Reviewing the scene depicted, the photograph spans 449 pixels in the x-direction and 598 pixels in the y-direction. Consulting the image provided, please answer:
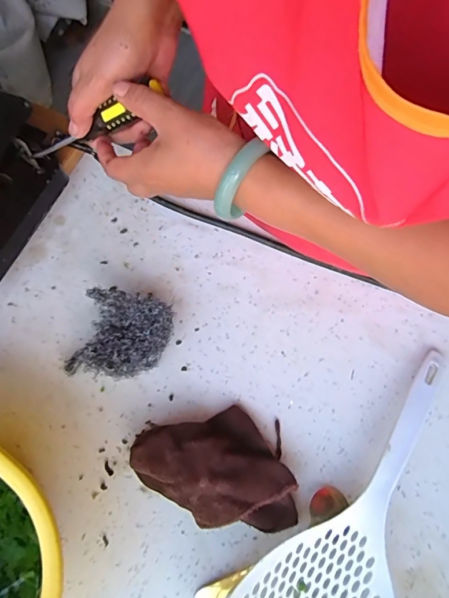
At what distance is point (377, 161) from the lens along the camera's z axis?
166mm

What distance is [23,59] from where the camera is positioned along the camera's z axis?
1.434 metres

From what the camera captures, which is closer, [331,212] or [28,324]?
[331,212]

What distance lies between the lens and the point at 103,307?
1.358 ft

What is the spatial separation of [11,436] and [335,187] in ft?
1.266

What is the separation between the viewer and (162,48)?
33.0 centimetres

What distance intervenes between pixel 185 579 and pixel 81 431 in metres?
0.164

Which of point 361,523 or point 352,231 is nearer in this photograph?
point 352,231

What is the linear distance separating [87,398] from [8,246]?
0.571ft

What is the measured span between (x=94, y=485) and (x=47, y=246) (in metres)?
0.264

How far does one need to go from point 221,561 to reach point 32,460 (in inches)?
7.93

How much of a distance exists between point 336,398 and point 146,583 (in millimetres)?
242

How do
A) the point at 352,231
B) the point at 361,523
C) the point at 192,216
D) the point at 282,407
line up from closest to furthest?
the point at 352,231 → the point at 361,523 → the point at 282,407 → the point at 192,216

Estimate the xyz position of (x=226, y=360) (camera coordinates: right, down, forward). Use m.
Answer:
(0.002, 0.063, 0.428)

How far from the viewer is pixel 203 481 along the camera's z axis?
0.346 metres

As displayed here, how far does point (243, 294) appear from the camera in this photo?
45.0cm

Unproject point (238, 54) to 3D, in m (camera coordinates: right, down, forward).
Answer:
(0.007, -0.119, 0.201)

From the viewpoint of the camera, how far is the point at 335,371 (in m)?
0.422

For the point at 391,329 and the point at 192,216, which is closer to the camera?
the point at 391,329

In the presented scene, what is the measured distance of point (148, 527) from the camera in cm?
38.0

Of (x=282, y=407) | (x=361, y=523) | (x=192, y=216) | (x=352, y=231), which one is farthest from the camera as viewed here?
(x=192, y=216)

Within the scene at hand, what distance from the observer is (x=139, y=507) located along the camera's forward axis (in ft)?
1.262

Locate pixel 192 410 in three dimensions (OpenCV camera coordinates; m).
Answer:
(-0.032, 0.110, 0.411)
